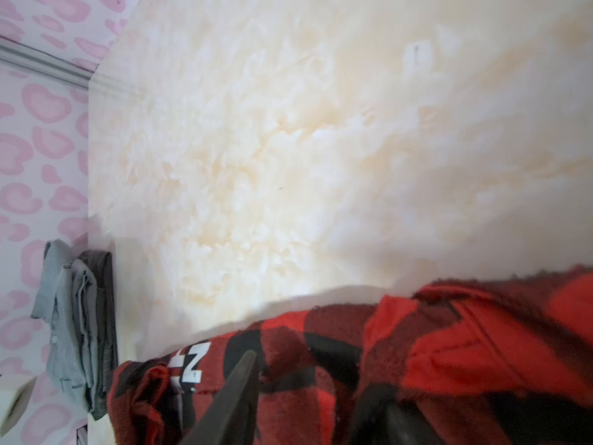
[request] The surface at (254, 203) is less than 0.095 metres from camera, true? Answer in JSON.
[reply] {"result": false}
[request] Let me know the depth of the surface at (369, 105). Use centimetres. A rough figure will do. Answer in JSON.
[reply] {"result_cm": 13}
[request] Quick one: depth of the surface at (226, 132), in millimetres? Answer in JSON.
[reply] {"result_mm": 211}
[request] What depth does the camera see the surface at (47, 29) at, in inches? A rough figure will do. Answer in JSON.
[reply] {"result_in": 18}
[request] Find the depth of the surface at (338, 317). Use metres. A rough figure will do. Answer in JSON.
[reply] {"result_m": 0.12}
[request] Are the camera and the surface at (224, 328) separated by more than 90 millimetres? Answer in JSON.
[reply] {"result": true}
